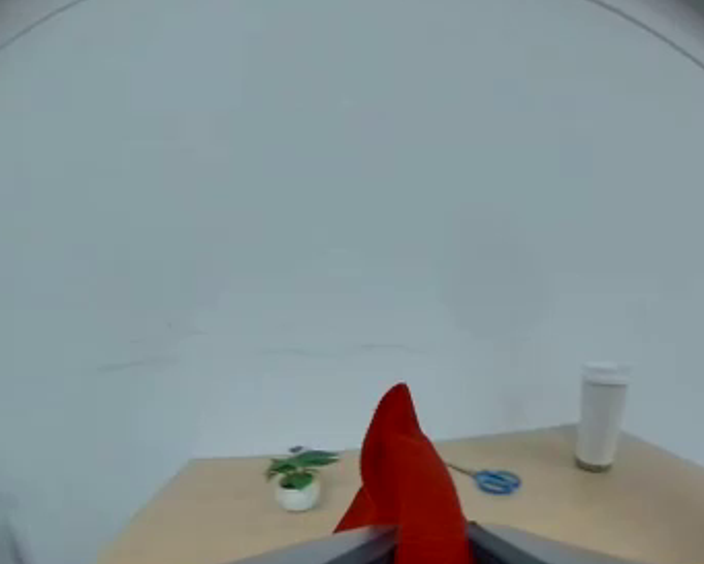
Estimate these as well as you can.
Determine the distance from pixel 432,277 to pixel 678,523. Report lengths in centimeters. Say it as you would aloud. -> Sixty centimetres
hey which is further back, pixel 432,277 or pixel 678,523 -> Pixel 432,277
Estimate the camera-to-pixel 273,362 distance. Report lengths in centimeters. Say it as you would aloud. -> Sixty-one centimetres
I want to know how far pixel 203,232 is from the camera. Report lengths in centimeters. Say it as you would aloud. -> Sixty-four centimetres
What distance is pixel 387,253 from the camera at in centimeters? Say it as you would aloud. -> Sixty-three centimetres
